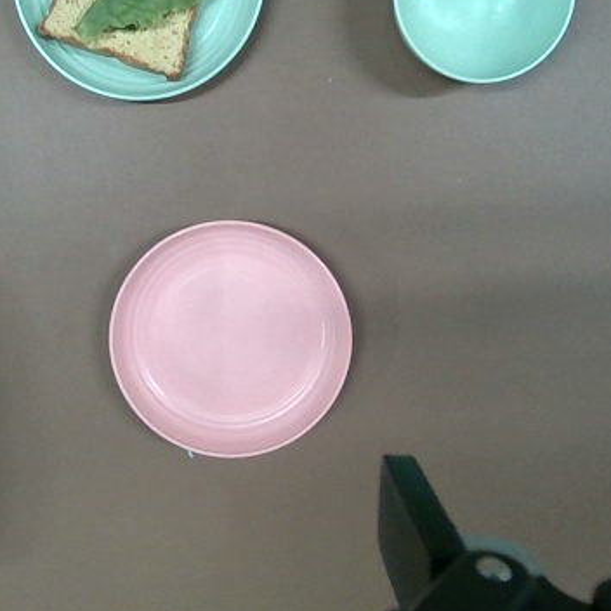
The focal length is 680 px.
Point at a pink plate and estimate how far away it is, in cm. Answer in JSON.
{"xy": [233, 339], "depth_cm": 56.9}
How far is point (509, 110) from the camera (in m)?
0.550
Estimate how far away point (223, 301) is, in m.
0.566
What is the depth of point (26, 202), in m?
0.559
